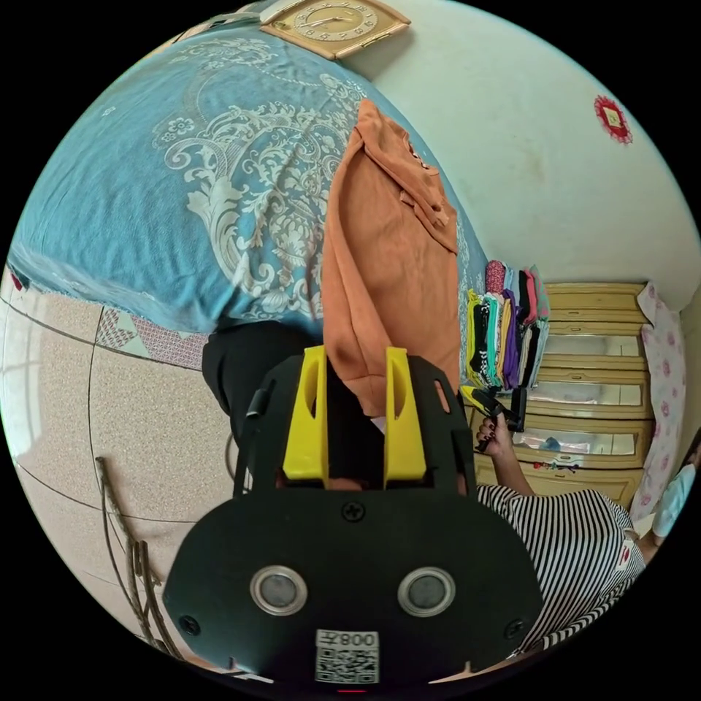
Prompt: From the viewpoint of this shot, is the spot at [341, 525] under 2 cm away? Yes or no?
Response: No.

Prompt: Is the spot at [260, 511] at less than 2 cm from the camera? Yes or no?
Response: No.

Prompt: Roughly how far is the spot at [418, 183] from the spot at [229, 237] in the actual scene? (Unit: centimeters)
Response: About 57.0 cm.

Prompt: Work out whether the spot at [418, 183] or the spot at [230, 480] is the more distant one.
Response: The spot at [230, 480].

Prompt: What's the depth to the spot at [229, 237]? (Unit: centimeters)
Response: About 21.8 cm.

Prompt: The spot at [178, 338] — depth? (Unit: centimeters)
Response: About 68.0 cm.

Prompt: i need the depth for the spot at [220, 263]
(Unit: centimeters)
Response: About 21.6 cm.

